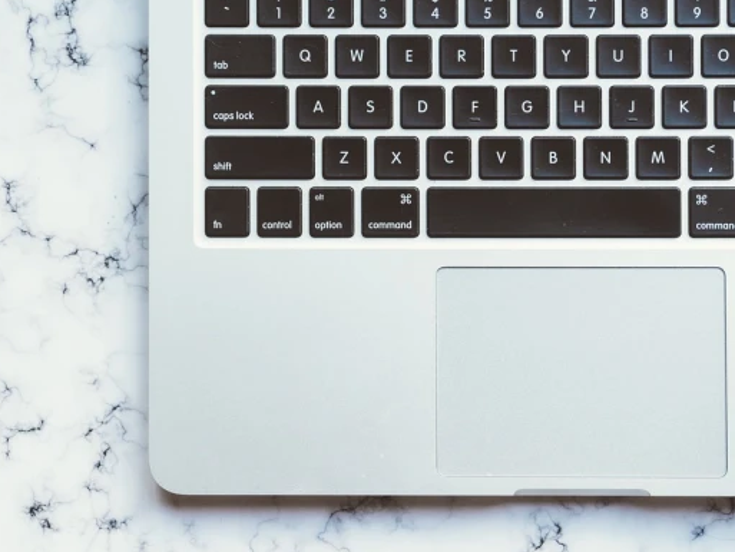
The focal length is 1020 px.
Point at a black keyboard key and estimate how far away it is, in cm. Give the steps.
Location: (555, 212)
Edge pixels: (426, 212), (678, 212)
Size in pixels = 678 - 426 = 252 px
True size: about 9.2 cm
Depth = focal length * true size / size in pixels = 1020 * 9.2 / 252 = 37.2 cm
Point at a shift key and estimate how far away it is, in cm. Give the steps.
Location: (260, 158)
Edge pixels: (204, 156), (315, 158)
Size in pixels = sqrt((315 - 204)^2 + (158 - 156)^2) = 111 px
True size: about 4.1 cm
Depth = focal length * true size / size in pixels = 1020 * 4.1 / 111 = 37.7 cm
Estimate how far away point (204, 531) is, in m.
0.404
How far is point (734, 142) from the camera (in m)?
0.370
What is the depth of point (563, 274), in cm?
37.5
